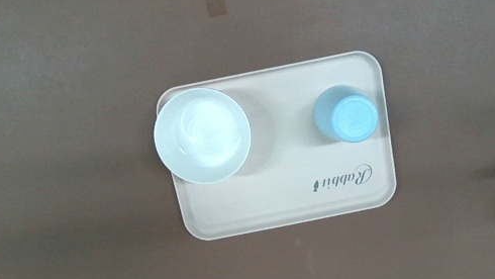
60 millimetres wide hole, the white bowl pass or not
(1) No
(2) Yes
=> (1) No
From the camera, how far is the white bowl?
(1) 521 millimetres
(2) 1111 millimetres
=> (1) 521 millimetres
